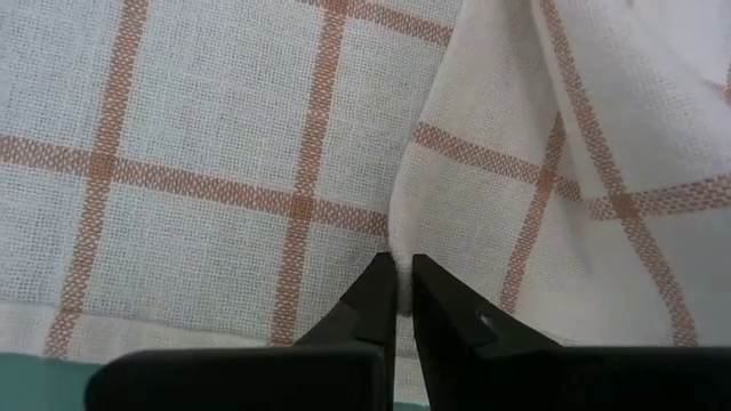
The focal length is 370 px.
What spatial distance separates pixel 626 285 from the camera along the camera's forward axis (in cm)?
12.7

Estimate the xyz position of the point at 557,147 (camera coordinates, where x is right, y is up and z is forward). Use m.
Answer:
(0.067, 0.022, 0.130)

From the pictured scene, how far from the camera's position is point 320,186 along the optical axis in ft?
0.367

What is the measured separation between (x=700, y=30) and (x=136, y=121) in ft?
0.669

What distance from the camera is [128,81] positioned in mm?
104

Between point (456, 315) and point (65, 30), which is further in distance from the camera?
point (65, 30)

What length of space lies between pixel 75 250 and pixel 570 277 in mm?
154

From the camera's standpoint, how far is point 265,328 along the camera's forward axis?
10.6cm

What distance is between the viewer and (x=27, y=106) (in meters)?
0.099

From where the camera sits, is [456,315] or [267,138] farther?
[267,138]

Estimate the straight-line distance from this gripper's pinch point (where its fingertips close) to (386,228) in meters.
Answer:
0.015

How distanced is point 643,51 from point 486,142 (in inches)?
1.96

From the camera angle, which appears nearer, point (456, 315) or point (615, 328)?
point (456, 315)

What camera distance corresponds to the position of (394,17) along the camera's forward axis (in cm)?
11.9

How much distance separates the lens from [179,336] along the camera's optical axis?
103mm

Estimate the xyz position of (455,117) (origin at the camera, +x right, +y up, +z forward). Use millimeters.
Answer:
(29, 31, 123)

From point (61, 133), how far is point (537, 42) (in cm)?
15.1

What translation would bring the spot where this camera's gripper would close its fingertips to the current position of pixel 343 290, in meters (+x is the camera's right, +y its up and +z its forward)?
(-0.018, -0.006, 0.002)

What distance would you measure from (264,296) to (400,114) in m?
0.070

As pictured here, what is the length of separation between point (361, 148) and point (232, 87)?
4.2 cm

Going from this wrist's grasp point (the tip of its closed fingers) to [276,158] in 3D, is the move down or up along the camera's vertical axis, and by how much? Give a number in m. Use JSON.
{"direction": "up", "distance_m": 0.034}

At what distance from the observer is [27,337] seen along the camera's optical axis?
0.316 ft

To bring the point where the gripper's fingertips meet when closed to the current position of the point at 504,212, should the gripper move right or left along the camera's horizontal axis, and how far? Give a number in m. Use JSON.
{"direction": "right", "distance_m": 0.036}

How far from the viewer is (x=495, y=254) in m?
0.124

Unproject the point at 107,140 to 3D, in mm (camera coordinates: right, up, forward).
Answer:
(-73, 19, 102)
